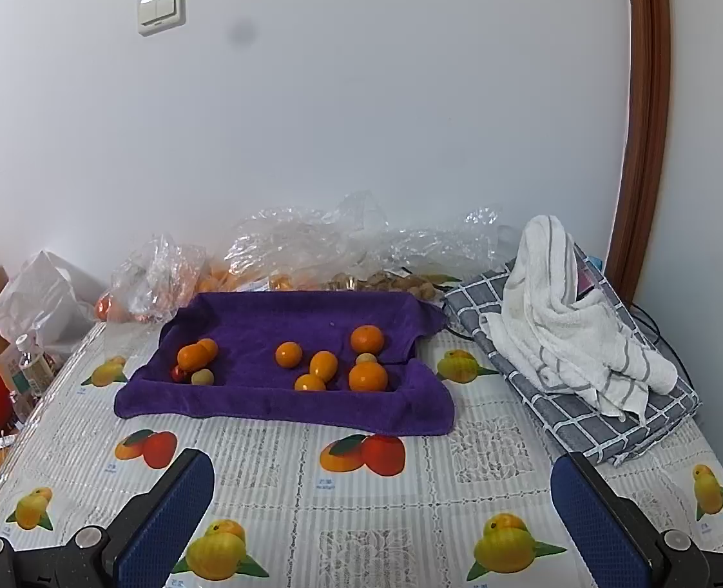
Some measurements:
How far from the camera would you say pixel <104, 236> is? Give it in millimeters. It's 676 millimeters away.
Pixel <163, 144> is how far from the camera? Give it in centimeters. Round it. About 59 centimeters.
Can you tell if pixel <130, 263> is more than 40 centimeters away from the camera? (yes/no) yes
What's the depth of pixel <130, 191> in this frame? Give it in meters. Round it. That's 0.63 meters.
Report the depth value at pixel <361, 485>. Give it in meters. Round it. Maybe 0.33 meters.
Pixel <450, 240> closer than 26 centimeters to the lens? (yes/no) no
